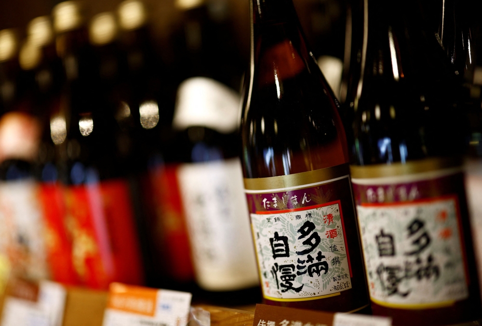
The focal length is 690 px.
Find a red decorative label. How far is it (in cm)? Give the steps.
Position in the image: (170, 222)
Edge pixels: (158, 166), (181, 280)
Span in pixels = sqrt((181 - 158)^2 + (280 - 166)^2) = 116 px
Physical span: about 15.4 cm
Distance from the camera = focal length * physical span / span in pixels = 690 * 15.4 / 116 = 91.6 cm
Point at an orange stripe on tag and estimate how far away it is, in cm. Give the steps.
Position in the image: (132, 299)
Edge pixels: (109, 294), (155, 303)
Span in pixels = sqrt((155 - 109)^2 + (303 - 294)^2) = 47 px
Physical span: about 4.6 cm
Distance from the camera = focal length * physical span / span in pixels = 690 * 4.6 / 47 = 67.5 cm
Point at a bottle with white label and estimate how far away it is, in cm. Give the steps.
Position in the image: (213, 185)
Edge pixels: (198, 77), (226, 289)
Span in pixels = sqrt((226 - 198)^2 + (289 - 77)^2) = 214 px
Physical span: about 25.3 cm
Distance from the camera = focal length * physical span / span in pixels = 690 * 25.3 / 214 = 81.6 cm
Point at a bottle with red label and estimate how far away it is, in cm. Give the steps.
Position in the image: (48, 149)
Edge pixels: (39, 18), (62, 282)
Span in pixels = sqrt((62 - 39)^2 + (282 - 18)^2) = 265 px
Physical span: about 38.0 cm
Distance from the camera = focal length * physical span / span in pixels = 690 * 38.0 / 265 = 98.9 cm
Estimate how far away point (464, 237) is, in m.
0.549
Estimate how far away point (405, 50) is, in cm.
60.1
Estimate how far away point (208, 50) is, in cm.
90.7
